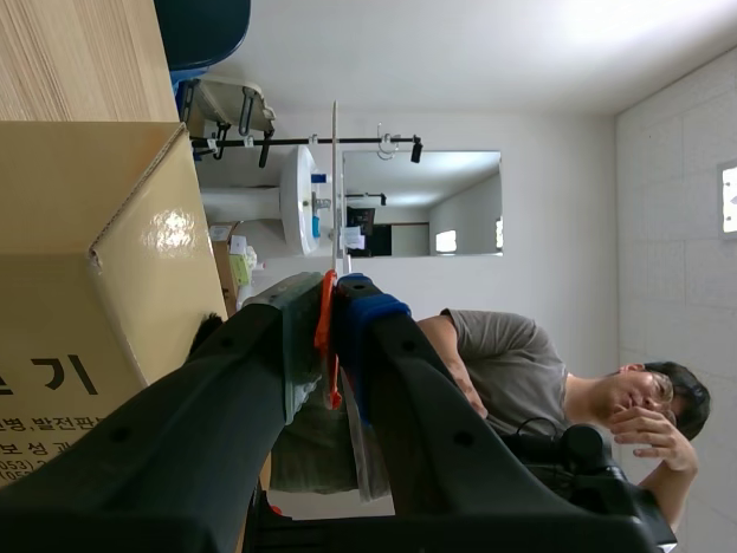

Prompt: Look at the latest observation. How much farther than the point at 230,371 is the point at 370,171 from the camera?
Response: Something like 2.83 m.

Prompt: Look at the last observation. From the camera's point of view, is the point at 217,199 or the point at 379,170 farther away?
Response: Probably the point at 379,170.

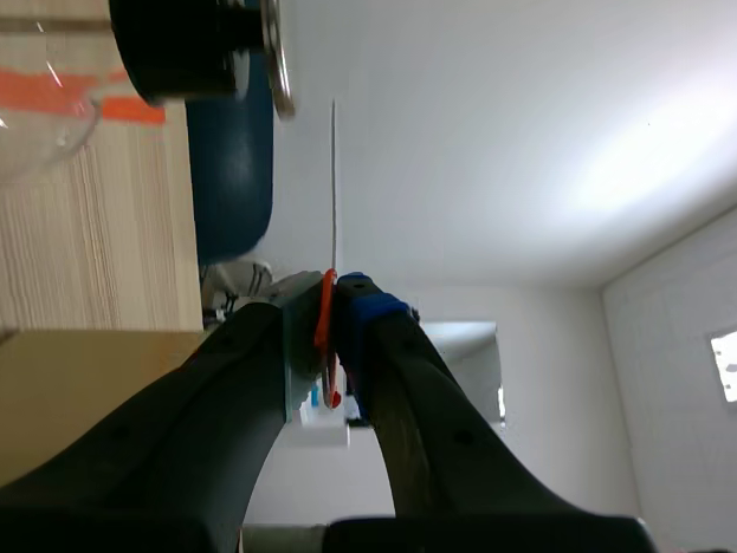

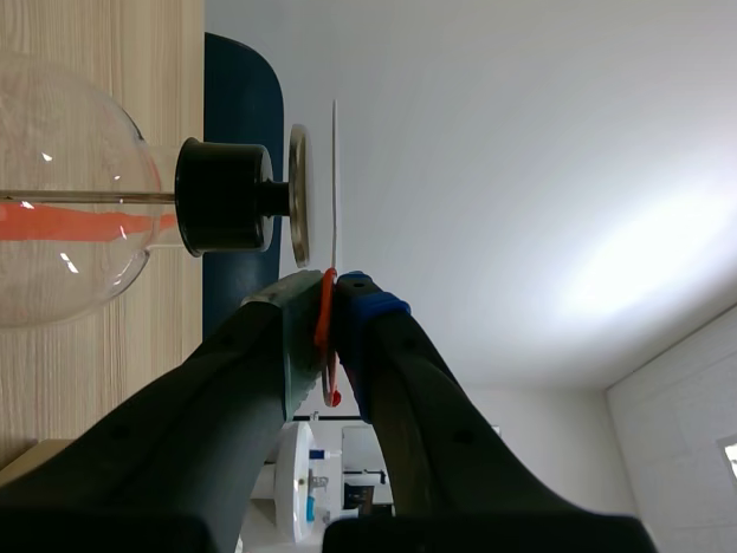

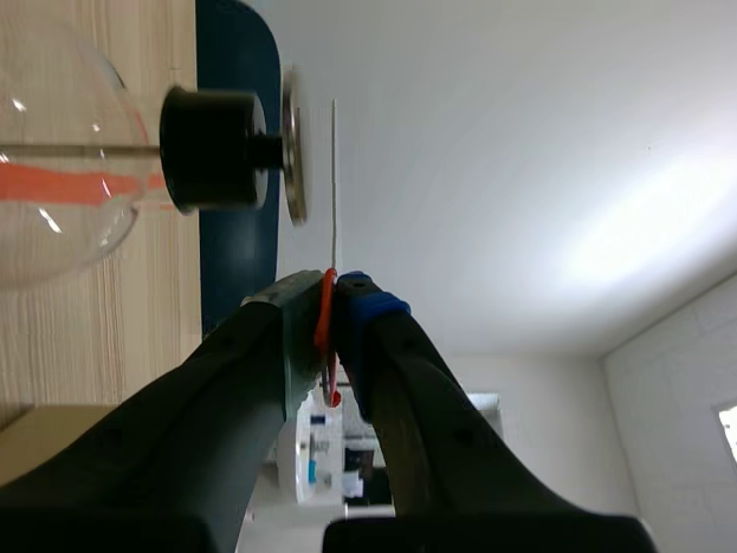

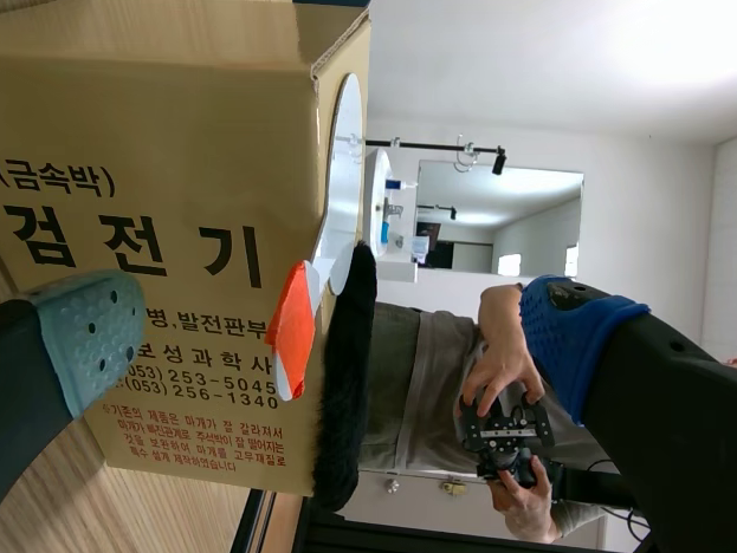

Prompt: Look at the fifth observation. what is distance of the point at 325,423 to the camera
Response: 0.17 m from the camera.

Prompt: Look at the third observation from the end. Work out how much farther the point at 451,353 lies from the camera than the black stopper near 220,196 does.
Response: Close to 2.09 m.

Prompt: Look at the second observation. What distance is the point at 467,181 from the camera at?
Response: It's 1.68 m away.

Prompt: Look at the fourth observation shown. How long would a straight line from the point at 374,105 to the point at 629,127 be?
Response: approx 0.67 m

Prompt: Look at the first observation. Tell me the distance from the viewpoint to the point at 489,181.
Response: Looks like 2.67 m.

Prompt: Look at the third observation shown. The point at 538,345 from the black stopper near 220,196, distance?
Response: My estimate is 2.20 m.

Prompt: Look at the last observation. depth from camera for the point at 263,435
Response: Roughly 0.18 m from the viewpoint.

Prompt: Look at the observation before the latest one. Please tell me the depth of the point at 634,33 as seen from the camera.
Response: Estimated at 0.96 m.

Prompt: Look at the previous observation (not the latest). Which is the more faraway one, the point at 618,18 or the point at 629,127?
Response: The point at 629,127 lies farther out.

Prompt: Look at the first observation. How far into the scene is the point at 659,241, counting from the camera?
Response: Roughly 2.23 m from the viewpoint.

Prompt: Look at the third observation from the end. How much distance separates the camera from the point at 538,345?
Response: Approximately 2.15 m.

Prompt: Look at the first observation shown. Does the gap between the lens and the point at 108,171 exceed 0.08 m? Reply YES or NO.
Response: YES

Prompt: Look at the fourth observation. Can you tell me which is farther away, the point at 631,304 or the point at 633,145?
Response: The point at 631,304 is the more distant one.

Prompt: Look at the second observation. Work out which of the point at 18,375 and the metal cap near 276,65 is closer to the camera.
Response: The metal cap near 276,65, I think.

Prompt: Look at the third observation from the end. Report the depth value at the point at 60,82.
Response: Approximately 0.14 m.

